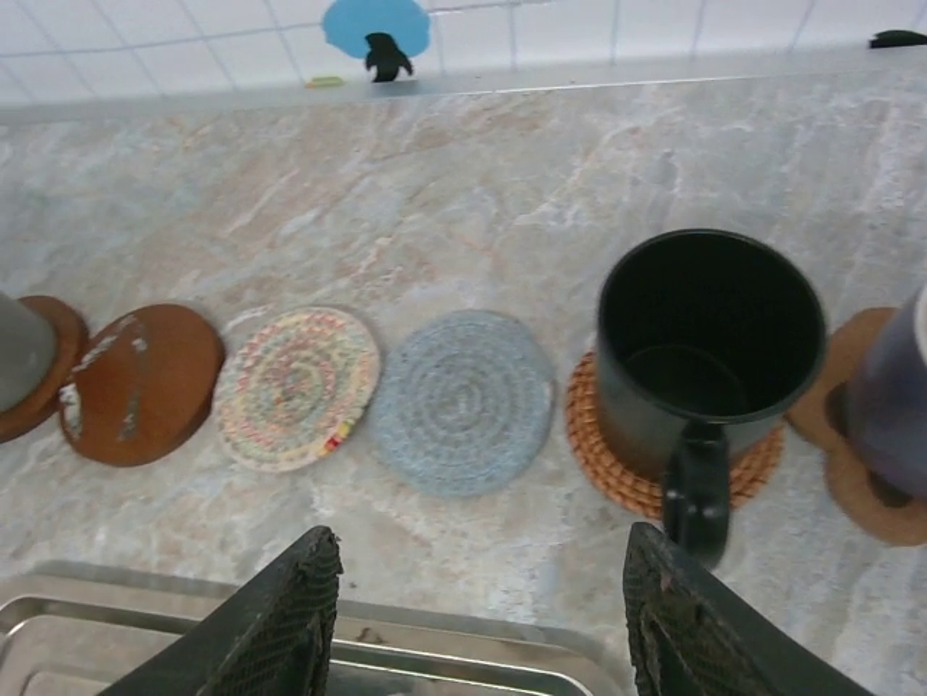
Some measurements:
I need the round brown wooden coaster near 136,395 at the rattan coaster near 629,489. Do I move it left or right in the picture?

Right.

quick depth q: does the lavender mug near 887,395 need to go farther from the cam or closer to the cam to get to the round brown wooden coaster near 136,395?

Farther.

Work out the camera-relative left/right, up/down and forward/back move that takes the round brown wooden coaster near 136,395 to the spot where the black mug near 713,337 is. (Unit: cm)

Right by 32.6 centimetres, up by 3.4 centimetres, back by 7.3 centimetres.

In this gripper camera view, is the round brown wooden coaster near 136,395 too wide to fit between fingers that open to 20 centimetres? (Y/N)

N.

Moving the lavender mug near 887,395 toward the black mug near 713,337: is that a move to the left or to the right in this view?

Left.

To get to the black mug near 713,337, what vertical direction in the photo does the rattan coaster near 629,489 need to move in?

Up.

